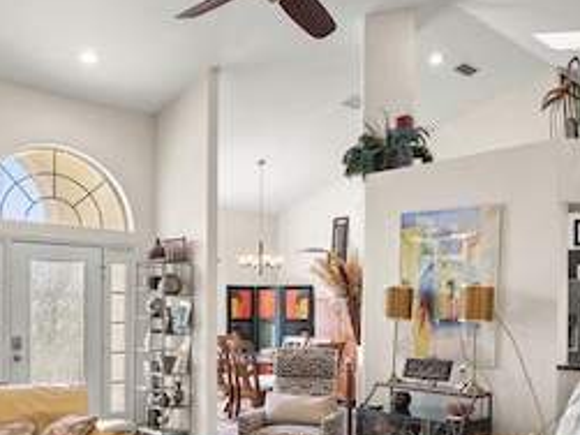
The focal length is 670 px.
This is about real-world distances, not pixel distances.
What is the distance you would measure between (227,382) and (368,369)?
3.26m

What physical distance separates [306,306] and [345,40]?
504 centimetres

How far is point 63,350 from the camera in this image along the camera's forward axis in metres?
6.79

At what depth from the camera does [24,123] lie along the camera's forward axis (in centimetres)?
659

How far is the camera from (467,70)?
7189 millimetres

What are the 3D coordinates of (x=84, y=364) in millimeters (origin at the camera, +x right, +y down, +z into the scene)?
(-2050, 1504, 6868)

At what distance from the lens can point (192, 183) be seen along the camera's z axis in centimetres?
678

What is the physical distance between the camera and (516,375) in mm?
4234

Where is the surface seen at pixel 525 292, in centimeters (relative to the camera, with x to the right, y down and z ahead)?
(154, 49, 425)

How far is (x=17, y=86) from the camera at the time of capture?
6.57 m

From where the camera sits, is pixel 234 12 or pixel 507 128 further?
pixel 507 128

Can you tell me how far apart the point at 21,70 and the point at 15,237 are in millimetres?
1479

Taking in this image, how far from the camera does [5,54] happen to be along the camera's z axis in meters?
6.05

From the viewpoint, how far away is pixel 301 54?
21.6ft

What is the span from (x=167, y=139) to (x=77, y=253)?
4.84 ft

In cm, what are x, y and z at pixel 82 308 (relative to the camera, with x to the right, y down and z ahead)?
(-206, 95, 692)

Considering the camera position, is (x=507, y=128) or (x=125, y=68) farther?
(x=507, y=128)

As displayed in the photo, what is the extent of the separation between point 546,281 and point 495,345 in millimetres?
565

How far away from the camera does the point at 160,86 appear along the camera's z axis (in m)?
6.87

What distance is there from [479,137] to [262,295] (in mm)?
4311

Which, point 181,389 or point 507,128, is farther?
point 507,128
